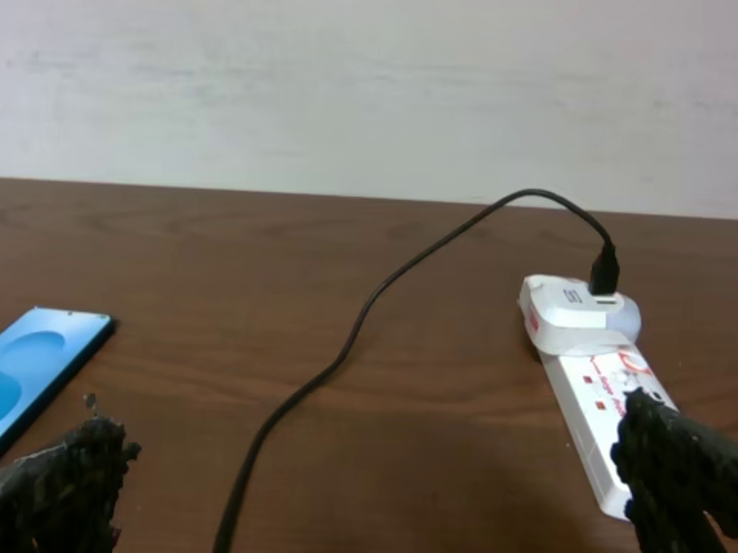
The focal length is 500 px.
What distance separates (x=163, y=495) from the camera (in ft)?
0.859

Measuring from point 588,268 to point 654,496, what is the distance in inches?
17.30

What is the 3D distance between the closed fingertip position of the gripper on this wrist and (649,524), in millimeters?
53

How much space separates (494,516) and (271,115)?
1.535ft

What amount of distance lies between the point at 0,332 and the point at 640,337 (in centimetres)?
49.5

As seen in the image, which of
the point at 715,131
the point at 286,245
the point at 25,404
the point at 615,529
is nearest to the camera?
the point at 615,529

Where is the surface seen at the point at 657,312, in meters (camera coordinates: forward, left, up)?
(0.430, -0.245, -0.031)

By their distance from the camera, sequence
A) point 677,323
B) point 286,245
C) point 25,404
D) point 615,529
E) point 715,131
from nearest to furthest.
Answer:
point 615,529
point 25,404
point 677,323
point 286,245
point 715,131

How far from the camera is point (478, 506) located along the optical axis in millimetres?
267

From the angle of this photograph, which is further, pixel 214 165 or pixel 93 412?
pixel 214 165

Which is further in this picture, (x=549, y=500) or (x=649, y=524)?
(x=549, y=500)

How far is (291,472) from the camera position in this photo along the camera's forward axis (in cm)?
27.8

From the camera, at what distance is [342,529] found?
0.252 m

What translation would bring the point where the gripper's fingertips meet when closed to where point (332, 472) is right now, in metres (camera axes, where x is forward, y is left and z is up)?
(0.186, 0.017, -0.076)

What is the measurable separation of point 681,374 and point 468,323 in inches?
6.10

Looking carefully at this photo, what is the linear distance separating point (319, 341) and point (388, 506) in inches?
5.59

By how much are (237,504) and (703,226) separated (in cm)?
58.8

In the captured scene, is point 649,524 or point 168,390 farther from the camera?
point 168,390

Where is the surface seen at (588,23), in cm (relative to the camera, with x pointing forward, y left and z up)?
(49.9, -21.8, 25.2)

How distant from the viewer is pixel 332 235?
522 millimetres

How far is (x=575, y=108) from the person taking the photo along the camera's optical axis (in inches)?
21.31

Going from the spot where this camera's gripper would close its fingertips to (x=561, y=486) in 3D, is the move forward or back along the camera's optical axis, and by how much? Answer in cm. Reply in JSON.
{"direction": "forward", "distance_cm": 18.5}

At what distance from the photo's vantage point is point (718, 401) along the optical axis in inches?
13.52

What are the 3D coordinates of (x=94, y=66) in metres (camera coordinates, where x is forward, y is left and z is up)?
(0.549, 0.311, 0.237)

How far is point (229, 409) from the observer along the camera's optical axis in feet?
1.034

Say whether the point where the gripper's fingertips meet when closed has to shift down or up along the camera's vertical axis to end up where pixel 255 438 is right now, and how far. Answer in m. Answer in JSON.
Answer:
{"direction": "down", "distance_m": 0.063}

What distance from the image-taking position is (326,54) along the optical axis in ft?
1.732
